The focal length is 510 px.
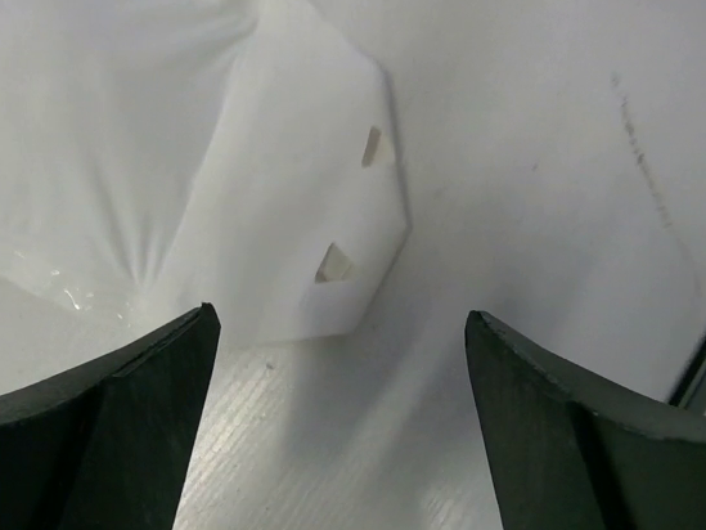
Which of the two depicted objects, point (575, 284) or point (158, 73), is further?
point (158, 73)

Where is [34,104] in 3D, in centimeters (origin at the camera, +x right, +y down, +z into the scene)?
(-14.9, -7.5, 23.4)

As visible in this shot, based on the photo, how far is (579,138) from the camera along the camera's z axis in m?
0.21

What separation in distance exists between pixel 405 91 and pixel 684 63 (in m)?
0.12

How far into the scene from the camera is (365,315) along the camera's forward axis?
20.6cm

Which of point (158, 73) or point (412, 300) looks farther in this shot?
point (158, 73)

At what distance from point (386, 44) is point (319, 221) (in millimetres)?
87

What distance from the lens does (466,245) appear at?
207 millimetres

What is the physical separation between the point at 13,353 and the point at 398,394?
0.17 m

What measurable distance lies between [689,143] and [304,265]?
17.0 centimetres

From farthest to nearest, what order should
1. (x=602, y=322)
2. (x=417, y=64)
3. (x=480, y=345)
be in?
(x=417, y=64), (x=602, y=322), (x=480, y=345)

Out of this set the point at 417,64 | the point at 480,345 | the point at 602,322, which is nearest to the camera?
the point at 480,345

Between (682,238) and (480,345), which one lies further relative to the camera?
(682,238)

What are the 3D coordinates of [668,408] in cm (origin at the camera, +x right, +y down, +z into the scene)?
(5.1, 2.3, 8.0)

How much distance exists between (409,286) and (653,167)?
0.11 meters

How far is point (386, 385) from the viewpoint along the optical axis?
201 millimetres

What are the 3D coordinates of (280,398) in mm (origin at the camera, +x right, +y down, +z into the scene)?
(-29, 54, 204)

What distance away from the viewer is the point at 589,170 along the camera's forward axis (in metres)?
0.21

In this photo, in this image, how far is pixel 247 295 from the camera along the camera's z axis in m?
0.21

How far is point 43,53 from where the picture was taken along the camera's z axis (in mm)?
238

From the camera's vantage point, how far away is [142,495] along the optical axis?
0.335ft

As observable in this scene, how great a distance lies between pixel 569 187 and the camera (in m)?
0.21

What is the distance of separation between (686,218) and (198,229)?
203 millimetres
